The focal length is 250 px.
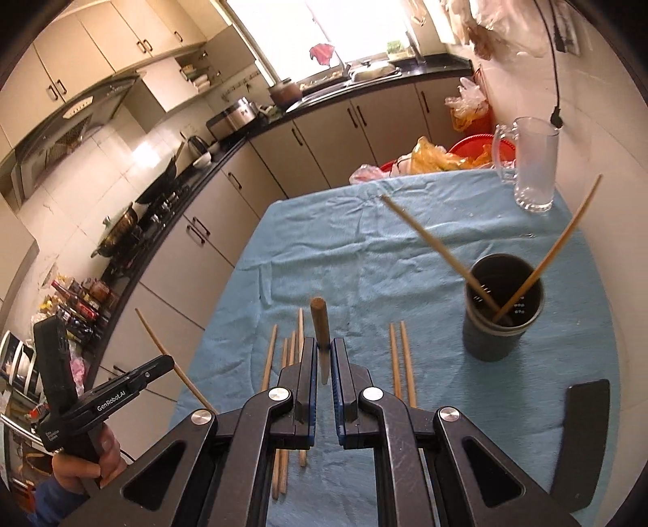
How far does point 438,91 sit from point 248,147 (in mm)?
1211

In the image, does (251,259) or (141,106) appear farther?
(141,106)

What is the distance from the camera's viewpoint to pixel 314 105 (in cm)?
115.9

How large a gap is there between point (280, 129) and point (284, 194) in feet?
1.762

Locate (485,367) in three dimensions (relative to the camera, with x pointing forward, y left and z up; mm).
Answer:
(228, -192, -100)

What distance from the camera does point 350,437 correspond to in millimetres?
64

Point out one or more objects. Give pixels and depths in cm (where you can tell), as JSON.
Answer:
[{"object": "blue-covered desk", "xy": [365, 251], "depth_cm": 41.2}, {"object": "dark cup", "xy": [500, 308]}, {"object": "clear glass mug", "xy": [531, 166]}]

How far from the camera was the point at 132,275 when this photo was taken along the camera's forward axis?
0.824 m

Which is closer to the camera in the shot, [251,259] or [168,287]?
[251,259]

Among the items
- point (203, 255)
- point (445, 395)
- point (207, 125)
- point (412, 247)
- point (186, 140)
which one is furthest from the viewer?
point (186, 140)

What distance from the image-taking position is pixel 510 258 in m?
0.190

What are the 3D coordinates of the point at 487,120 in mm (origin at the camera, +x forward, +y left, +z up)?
(765, -766, 732)

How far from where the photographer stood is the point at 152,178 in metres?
1.329

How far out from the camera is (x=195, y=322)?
3.547 ft

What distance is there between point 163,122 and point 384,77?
1.548 metres

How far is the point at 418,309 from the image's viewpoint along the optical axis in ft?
1.025

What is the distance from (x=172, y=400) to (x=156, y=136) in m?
1.723

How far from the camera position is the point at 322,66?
1372mm
